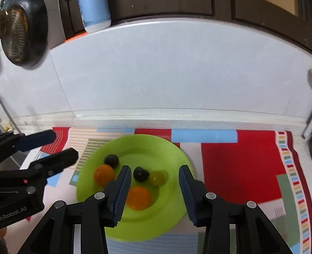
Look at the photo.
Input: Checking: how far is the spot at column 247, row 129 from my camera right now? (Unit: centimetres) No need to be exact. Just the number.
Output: 29
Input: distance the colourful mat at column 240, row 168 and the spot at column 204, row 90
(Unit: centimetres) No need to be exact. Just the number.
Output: 18
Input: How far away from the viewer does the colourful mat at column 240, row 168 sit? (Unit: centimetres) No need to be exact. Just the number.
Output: 24
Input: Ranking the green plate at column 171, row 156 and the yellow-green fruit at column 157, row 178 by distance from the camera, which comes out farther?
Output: green plate
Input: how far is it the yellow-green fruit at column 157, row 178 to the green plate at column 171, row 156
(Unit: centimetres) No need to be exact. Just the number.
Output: 6
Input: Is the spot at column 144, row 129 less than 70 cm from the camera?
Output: yes
